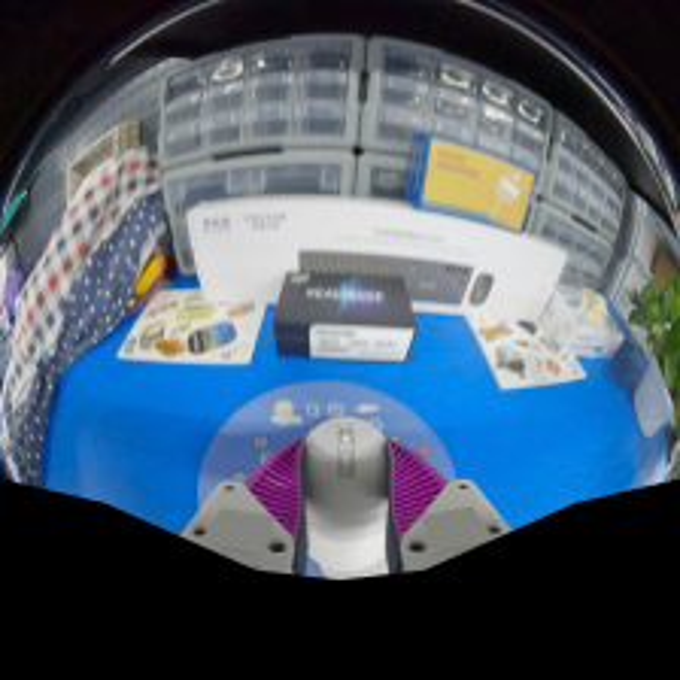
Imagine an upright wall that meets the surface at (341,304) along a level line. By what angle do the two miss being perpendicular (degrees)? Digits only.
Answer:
1
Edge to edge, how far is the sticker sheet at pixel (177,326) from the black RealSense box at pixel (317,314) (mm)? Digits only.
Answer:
33
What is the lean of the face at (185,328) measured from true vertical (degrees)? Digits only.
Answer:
90
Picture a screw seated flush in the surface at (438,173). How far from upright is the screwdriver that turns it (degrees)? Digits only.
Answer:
88
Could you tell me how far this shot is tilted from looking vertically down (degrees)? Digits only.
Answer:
45
